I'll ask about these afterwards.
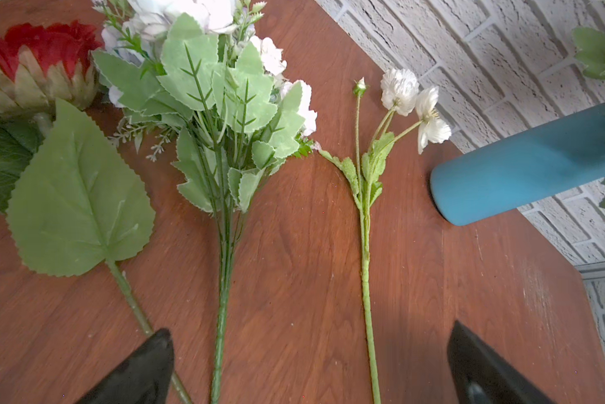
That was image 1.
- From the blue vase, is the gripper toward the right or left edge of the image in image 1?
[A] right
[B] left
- [B] left
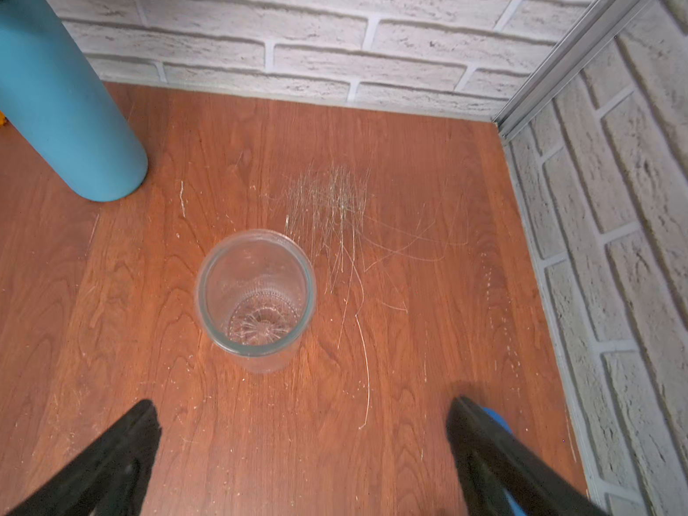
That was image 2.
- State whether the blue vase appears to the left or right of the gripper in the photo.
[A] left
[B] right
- [A] left
